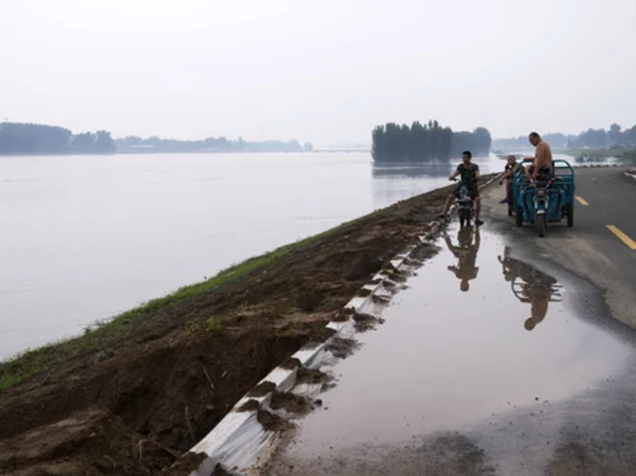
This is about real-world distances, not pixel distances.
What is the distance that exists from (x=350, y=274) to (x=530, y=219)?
682cm

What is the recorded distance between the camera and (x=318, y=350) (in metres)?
6.11

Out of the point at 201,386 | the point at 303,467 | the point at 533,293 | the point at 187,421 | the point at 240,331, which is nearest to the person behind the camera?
the point at 303,467

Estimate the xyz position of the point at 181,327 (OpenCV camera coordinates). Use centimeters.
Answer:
(-208, 136, 938)

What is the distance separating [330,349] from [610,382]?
2570 millimetres

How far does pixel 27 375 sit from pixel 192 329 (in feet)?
16.7

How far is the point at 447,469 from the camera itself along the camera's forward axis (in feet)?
12.7

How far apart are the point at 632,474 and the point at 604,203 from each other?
19.2 m

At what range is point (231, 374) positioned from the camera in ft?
19.8

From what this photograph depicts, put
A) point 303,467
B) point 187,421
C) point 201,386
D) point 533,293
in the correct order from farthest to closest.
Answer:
point 533,293, point 201,386, point 187,421, point 303,467

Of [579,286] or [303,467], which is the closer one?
[303,467]

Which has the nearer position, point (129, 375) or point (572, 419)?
point (572, 419)

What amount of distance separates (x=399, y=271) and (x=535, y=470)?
251 inches

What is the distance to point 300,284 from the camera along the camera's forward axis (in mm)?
9904

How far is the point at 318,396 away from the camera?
16.9ft

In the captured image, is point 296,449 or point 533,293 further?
point 533,293

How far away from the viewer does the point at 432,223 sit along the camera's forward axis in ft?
54.2

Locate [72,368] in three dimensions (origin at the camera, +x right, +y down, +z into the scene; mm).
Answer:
(-3867, 2051, 9677)

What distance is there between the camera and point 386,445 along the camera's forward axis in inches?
167

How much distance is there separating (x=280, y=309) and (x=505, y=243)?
21.6 ft

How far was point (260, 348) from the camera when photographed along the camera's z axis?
6.45 metres

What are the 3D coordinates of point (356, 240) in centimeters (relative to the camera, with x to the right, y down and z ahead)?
(90, 7, 1439)

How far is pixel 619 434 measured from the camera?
4292 millimetres
